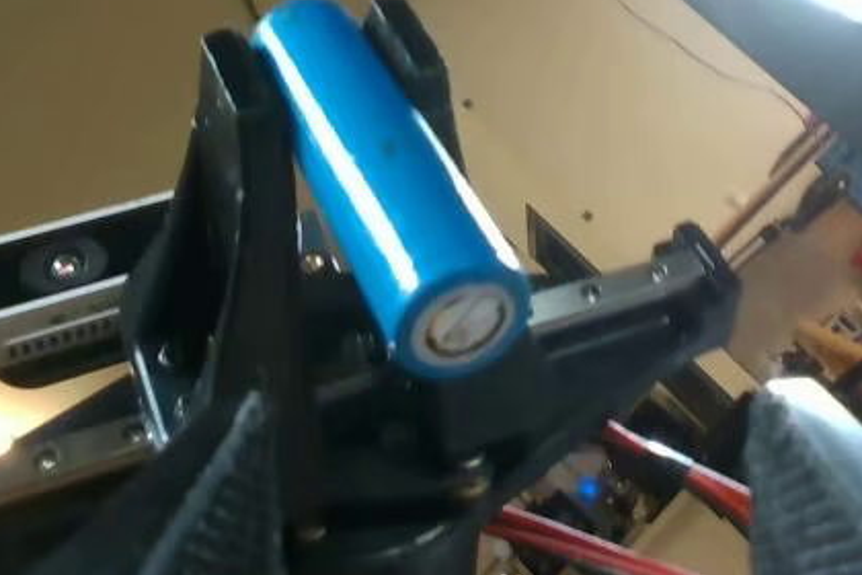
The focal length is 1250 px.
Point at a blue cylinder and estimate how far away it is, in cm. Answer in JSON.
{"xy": [444, 284], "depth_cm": 14.4}
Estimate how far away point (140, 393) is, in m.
0.222
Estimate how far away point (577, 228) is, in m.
3.388
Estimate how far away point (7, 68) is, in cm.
284.2
